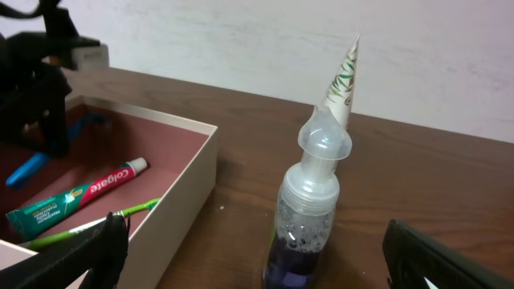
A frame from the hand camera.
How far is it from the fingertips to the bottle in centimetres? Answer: About 8.3 centimeters.
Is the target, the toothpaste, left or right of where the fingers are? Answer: Left.
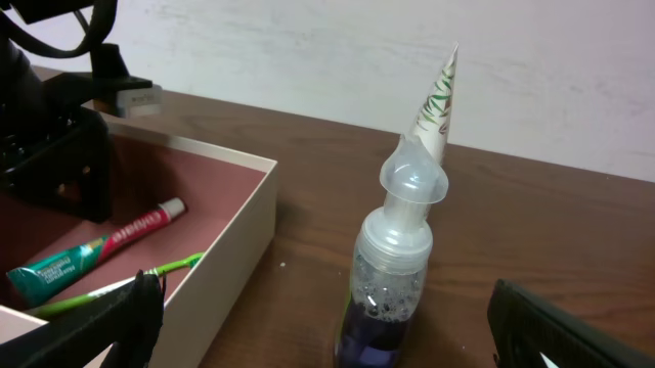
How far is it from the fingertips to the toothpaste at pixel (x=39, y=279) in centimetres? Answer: About 28.0 centimeters.
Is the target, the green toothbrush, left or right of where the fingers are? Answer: Left.
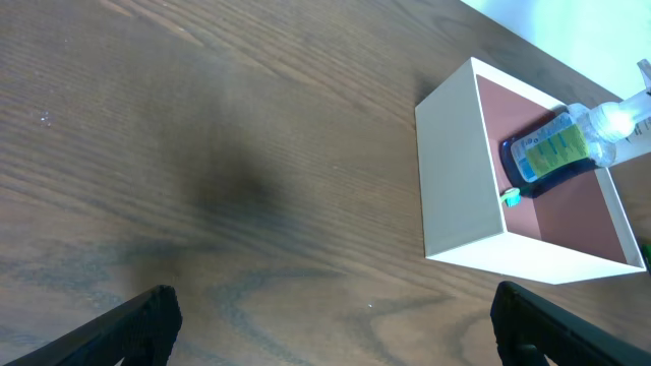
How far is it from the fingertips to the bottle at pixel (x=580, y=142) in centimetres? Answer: About 37.9 centimeters.
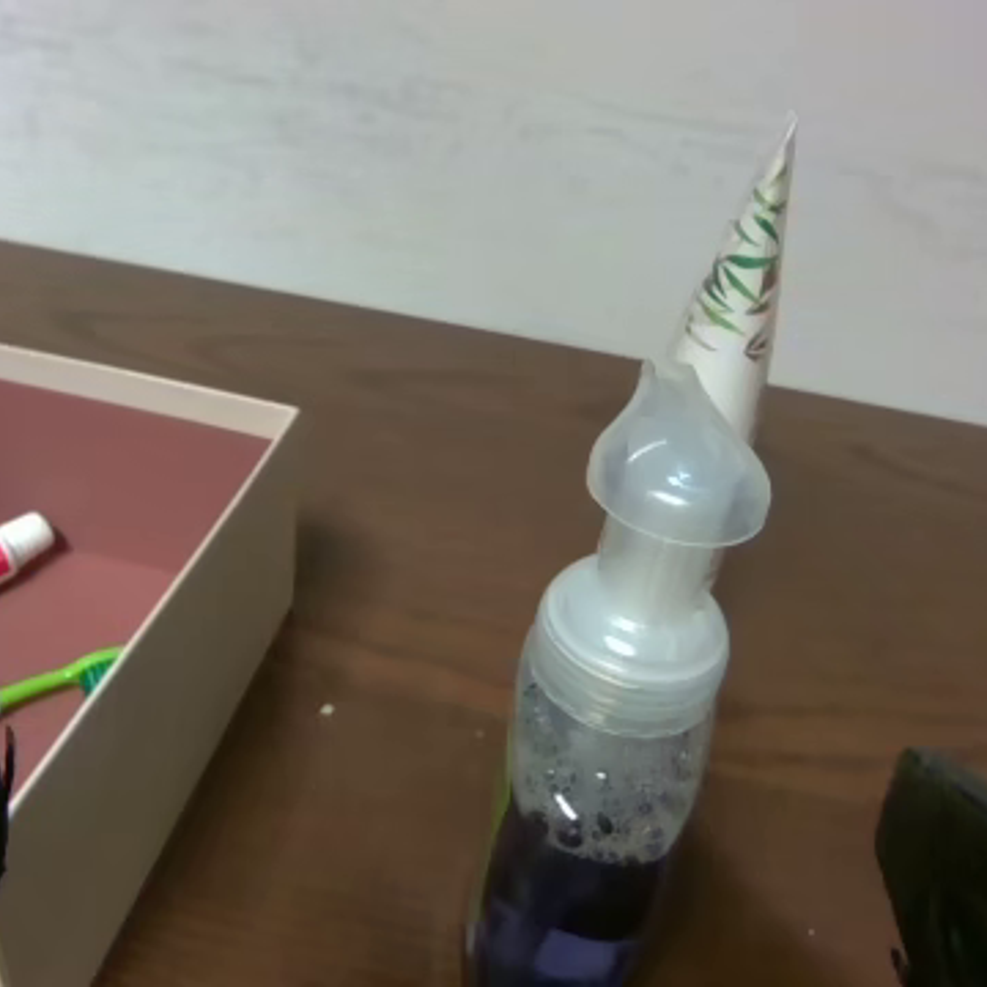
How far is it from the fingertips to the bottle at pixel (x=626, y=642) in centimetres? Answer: About 8.4 centimeters.
